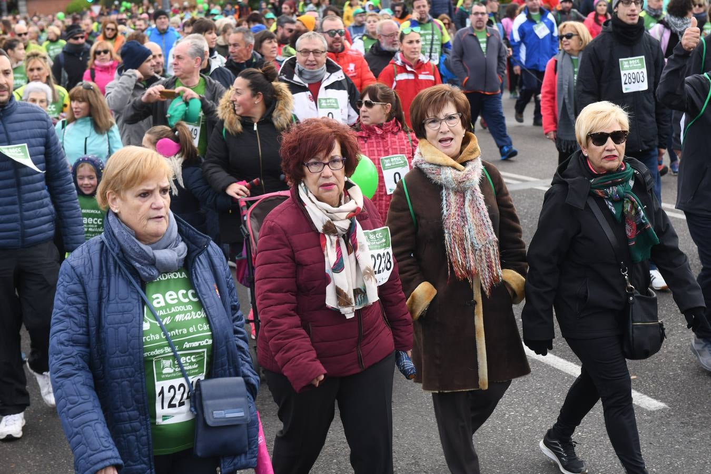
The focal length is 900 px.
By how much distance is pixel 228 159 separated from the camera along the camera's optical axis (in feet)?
20.1

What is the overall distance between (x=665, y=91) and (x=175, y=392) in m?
3.84

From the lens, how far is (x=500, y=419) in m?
5.25

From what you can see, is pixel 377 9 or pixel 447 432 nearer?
pixel 447 432

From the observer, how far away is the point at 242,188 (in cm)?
588

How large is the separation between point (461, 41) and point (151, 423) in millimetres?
10359

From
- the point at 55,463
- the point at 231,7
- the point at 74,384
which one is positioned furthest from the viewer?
the point at 231,7

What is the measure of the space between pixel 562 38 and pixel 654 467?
5839 millimetres

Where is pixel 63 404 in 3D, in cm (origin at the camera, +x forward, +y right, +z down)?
(292, -95, 54)

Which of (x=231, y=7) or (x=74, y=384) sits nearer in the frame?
(x=74, y=384)

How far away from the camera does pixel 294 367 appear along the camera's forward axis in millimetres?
3480

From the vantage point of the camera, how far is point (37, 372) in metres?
5.76

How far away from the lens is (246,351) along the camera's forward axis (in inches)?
132

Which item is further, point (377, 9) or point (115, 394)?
point (377, 9)

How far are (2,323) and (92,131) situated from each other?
2106 mm

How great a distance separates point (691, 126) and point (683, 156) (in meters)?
0.20

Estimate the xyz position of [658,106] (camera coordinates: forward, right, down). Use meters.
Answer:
(7.46, 2.52, -1.08)

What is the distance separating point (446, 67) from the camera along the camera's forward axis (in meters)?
13.0

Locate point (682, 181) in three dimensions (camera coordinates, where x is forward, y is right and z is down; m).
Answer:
(5.79, 2.11, -0.36)

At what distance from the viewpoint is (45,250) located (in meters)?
5.25

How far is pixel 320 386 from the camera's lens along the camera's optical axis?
3.65 m

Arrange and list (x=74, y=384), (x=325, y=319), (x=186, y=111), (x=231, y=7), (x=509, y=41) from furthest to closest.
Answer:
1. (x=231, y=7)
2. (x=509, y=41)
3. (x=186, y=111)
4. (x=325, y=319)
5. (x=74, y=384)

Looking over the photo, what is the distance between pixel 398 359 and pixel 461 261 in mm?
521
